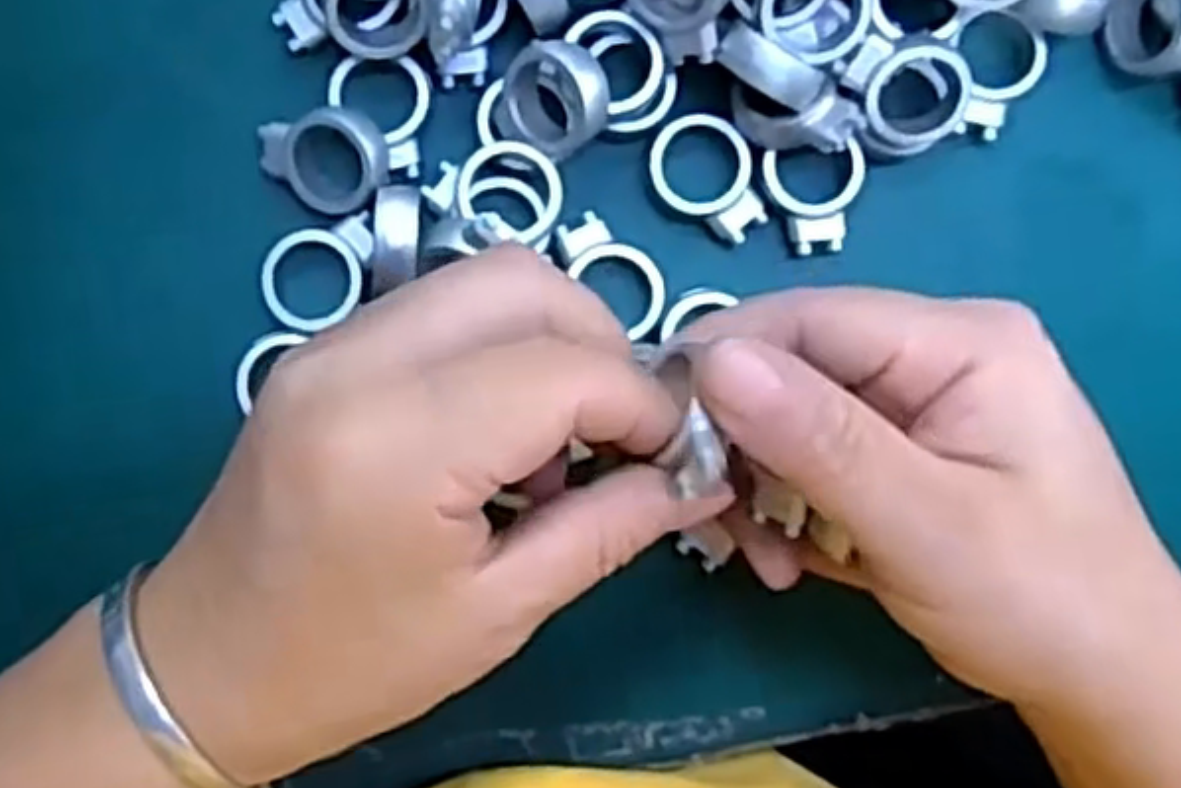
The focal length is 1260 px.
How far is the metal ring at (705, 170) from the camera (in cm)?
32.2
